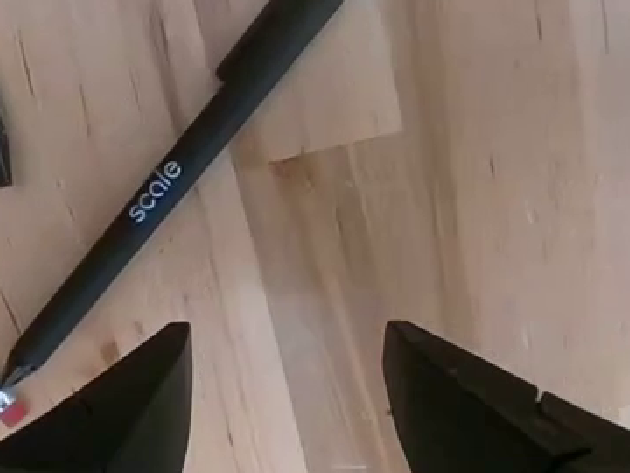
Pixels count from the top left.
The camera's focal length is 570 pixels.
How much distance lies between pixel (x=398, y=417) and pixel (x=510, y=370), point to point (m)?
Approx. 0.072 meters.
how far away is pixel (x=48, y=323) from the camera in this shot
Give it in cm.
Approx. 14.3 centimeters.
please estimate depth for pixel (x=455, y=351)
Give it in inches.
Approx. 3.7 inches.
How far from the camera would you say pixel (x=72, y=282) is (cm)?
Approx. 14.2 centimeters.
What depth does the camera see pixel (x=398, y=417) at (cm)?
Approx. 10.1 centimeters.
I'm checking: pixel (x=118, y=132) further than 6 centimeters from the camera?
Yes.
